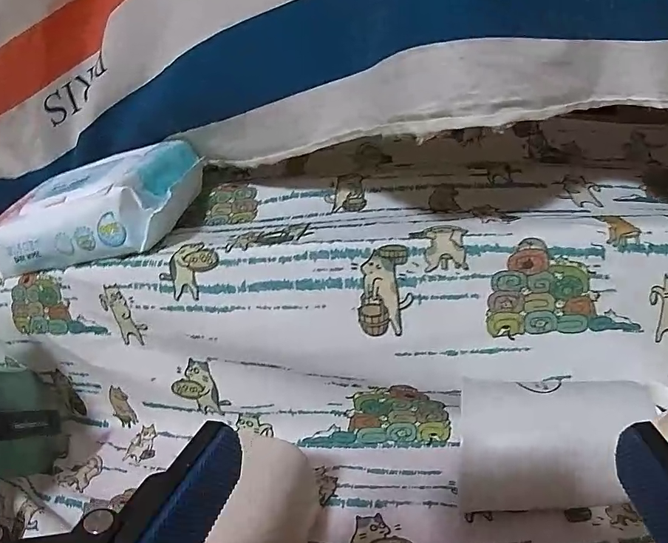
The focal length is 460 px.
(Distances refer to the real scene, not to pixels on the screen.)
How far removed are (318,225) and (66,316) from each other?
0.22 metres

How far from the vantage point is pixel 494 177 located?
0.34 meters

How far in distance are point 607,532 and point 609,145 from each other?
12.98 inches

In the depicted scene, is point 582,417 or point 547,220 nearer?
point 582,417

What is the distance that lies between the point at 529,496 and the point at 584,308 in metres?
0.12

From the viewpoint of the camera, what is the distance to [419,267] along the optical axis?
10.37 inches

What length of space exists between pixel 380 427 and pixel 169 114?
294 millimetres

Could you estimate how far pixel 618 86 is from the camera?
22.9cm

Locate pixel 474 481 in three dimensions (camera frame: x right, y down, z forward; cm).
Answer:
(6.6, 10.4, 19.9)

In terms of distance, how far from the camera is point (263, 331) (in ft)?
0.95

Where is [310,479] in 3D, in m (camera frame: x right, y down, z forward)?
(-0.017, 0.113, 0.232)

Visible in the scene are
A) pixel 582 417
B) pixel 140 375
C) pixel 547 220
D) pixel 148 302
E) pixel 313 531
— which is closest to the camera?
pixel 582 417

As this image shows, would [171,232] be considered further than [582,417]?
Yes

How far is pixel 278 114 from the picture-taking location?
306 millimetres

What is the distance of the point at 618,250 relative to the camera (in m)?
0.24

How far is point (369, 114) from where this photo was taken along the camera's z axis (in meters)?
0.26

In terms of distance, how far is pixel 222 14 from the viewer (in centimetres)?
27.8

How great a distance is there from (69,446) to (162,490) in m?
0.34

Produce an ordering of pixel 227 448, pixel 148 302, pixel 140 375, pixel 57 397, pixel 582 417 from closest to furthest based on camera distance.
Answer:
pixel 227 448
pixel 582 417
pixel 148 302
pixel 140 375
pixel 57 397

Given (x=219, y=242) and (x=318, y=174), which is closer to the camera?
(x=219, y=242)

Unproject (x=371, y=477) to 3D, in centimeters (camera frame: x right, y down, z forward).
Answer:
(2.0, 13.4, 27.5)

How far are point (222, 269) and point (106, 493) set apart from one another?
19.1cm

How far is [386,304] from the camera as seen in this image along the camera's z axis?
0.27 meters
